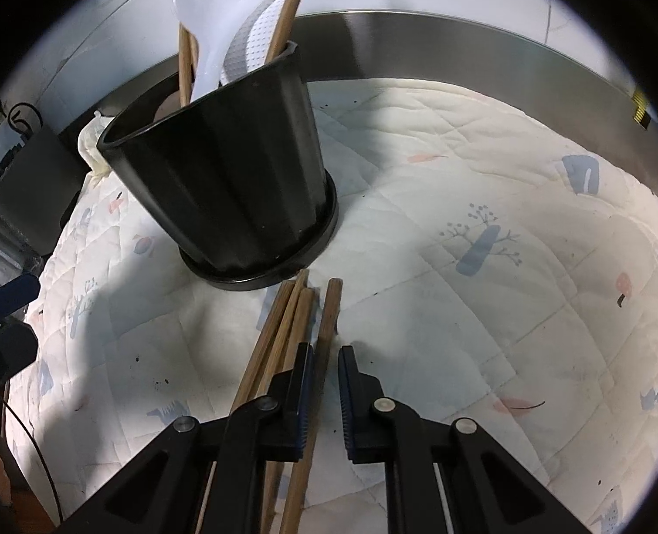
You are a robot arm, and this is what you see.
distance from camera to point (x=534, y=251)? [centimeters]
approx. 13.6 cm
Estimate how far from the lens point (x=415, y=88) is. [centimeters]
approx. 17.1 cm
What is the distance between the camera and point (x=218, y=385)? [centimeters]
approx. 12.6 cm
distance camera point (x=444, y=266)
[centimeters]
approx. 14.2 cm
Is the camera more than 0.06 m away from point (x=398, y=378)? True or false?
true
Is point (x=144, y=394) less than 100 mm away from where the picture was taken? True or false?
false
